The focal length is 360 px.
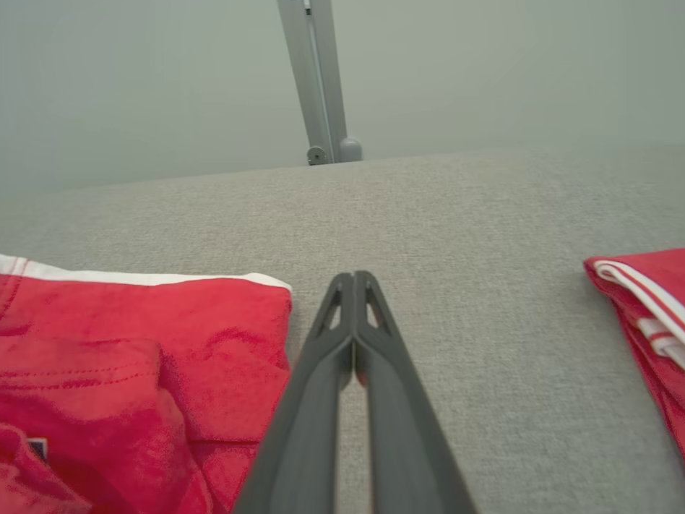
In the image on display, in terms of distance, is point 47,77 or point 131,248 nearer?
point 131,248

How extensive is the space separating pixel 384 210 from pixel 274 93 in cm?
39.6

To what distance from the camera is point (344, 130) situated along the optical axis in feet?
2.023

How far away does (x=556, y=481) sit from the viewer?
15.4cm

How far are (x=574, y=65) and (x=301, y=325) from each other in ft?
1.828

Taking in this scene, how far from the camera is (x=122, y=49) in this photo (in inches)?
20.95

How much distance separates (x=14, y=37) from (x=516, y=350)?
786 millimetres

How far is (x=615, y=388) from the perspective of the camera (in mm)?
177

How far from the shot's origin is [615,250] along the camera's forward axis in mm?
237

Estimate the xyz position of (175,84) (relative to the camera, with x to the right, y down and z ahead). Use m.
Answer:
(-0.273, -0.283, 0.571)

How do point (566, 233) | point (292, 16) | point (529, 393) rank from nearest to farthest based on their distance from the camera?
1. point (529, 393)
2. point (566, 233)
3. point (292, 16)

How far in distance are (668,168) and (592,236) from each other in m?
0.127

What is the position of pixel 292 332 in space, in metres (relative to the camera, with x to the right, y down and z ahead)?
(-0.030, 0.045, 0.214)

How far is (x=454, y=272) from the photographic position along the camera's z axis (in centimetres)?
23.5

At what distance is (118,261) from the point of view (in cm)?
27.8

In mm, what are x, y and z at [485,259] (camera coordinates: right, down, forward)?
(96, 1, 240)

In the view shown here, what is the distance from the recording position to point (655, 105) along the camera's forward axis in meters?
0.531

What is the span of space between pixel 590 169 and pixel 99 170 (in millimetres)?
800

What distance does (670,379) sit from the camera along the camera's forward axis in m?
0.166

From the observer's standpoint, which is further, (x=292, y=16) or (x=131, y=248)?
(x=292, y=16)

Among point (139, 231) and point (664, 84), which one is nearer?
point (139, 231)

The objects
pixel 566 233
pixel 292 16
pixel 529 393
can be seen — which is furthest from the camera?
pixel 292 16

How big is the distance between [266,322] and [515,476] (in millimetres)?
143
